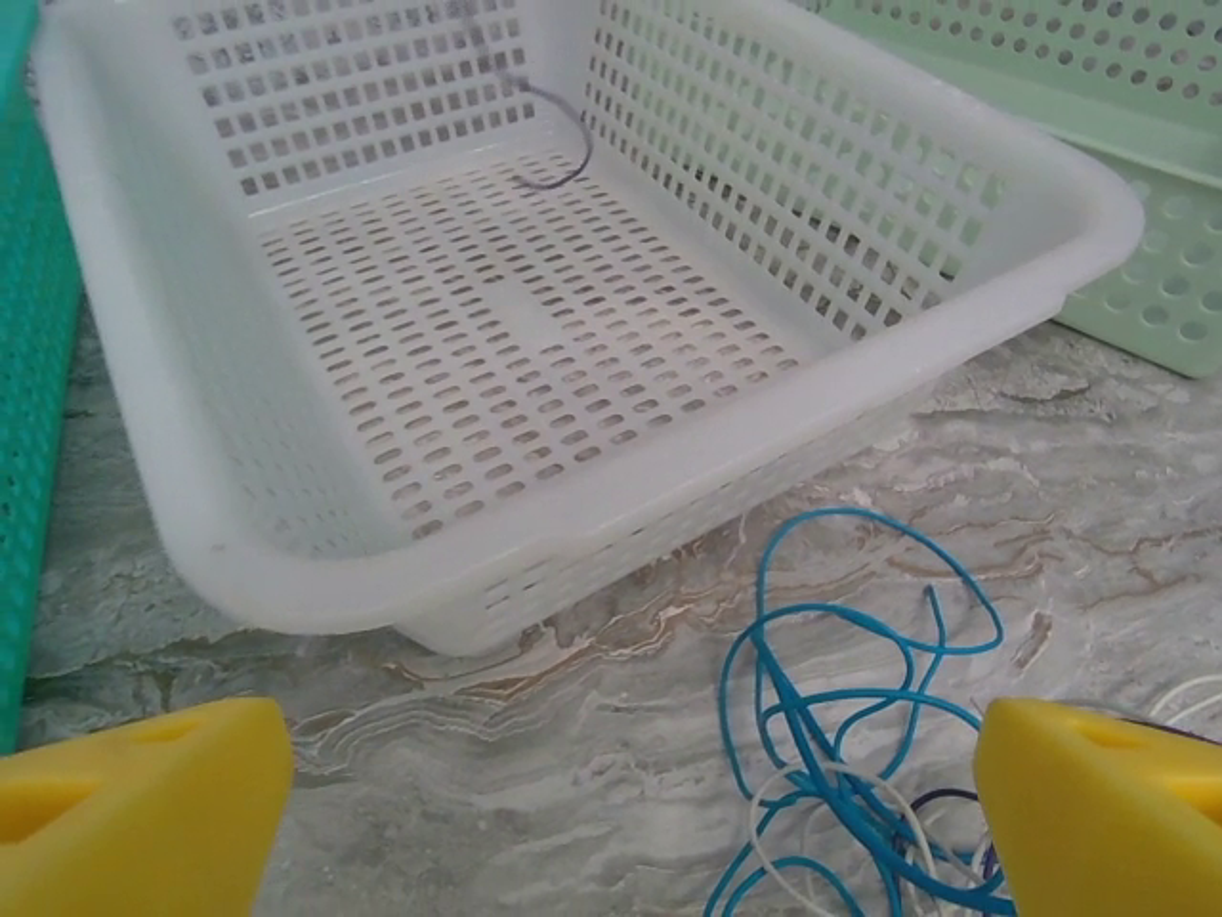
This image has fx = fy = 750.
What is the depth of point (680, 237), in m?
0.364
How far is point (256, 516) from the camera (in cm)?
14.6
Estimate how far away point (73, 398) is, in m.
0.301
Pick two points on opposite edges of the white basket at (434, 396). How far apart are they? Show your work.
Physical size ~ 21.7 cm
Opposite edges: (100, 327), (1026, 327)
Size in the image = 1026 - 100 = 926 px
